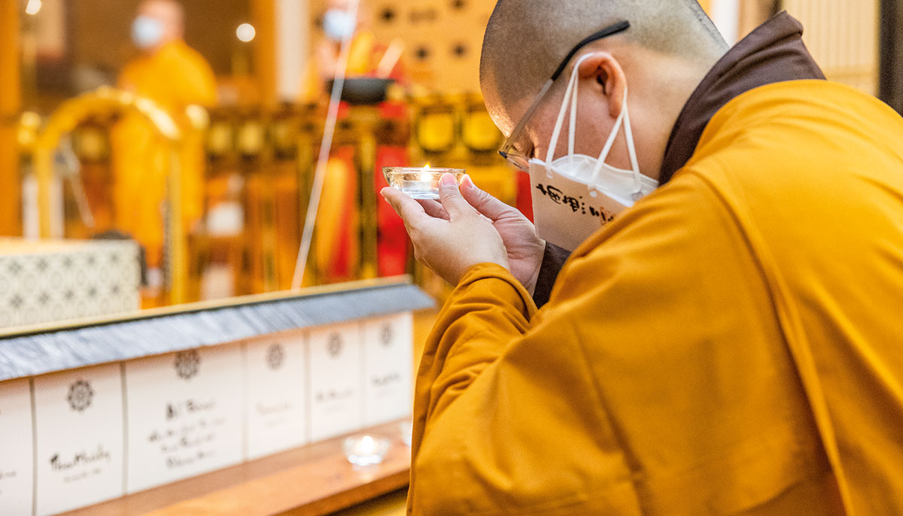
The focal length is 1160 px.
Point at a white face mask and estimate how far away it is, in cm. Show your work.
Location: (582, 180)
Opposite edges: (564, 247), (590, 54)
Size in the image = √((590 - 564)² + (247 - 54)²) = 195 px
Physical size ≈ 14.6 cm
Distance = focal length × physical size / size in the image = 1160 × 14.6 / 195 = 86.9 cm
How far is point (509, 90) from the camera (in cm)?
89.8
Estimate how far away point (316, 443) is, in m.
1.230
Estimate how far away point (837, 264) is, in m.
0.713
